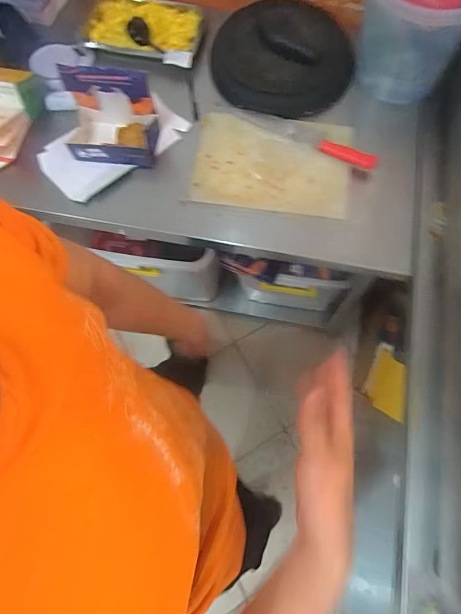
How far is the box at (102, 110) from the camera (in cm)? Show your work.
Opposite edges: (108, 66), (108, 163)
True size ~ 20.5 cm
Apparent size = 163 - 66 = 97 px
Focal length ~ 380 px
Distance from the camera = focal length * true size / apparent size = 380 * 20.5 / 97 = 80.3 cm
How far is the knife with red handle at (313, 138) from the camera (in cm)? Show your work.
Opposite edges: (224, 109), (370, 171)
True size ~ 37.0 cm
Apparent size = sqrt((370 - 224)**2 + (171 - 109)**2) = 159 px
Distance from the camera = focal length * true size / apparent size = 380 * 37.0 / 159 = 88.4 cm
